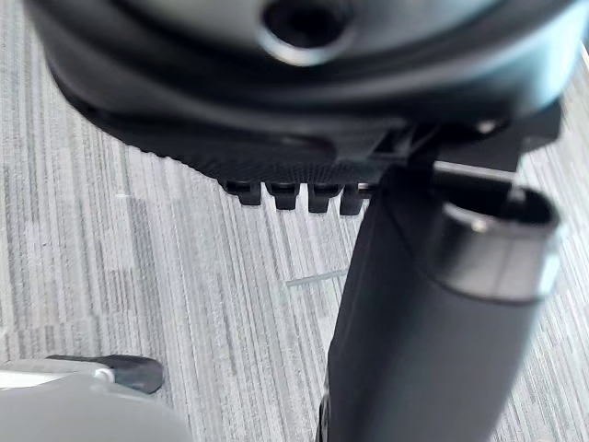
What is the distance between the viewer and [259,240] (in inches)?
25.93

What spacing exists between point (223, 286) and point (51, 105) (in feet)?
1.639

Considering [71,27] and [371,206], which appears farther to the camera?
[371,206]

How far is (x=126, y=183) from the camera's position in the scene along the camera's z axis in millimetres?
565

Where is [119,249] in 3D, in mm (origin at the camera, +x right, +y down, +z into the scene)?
(-369, 26, 537)

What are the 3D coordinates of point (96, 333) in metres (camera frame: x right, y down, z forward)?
(-0.385, 0.179, 0.498)

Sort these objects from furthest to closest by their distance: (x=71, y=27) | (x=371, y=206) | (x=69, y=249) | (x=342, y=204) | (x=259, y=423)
(x=259, y=423)
(x=69, y=249)
(x=342, y=204)
(x=371, y=206)
(x=71, y=27)

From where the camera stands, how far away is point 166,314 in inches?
21.60

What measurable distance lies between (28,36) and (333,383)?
2.869 feet

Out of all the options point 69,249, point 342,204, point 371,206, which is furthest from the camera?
point 69,249

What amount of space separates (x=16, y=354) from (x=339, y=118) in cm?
67.9

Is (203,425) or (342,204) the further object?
(203,425)

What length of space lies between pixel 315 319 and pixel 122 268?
434 millimetres

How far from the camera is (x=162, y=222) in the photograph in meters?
0.578

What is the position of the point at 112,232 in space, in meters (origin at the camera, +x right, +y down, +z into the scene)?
(-0.382, -0.006, 0.539)

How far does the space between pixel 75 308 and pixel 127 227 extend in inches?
6.61

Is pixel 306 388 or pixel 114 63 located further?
pixel 306 388

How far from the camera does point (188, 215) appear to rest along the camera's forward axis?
601 millimetres

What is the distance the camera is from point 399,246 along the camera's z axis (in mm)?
52

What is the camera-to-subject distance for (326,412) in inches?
3.21

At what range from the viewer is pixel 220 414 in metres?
0.554

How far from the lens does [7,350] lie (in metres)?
0.446

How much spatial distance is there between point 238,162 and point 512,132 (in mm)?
55
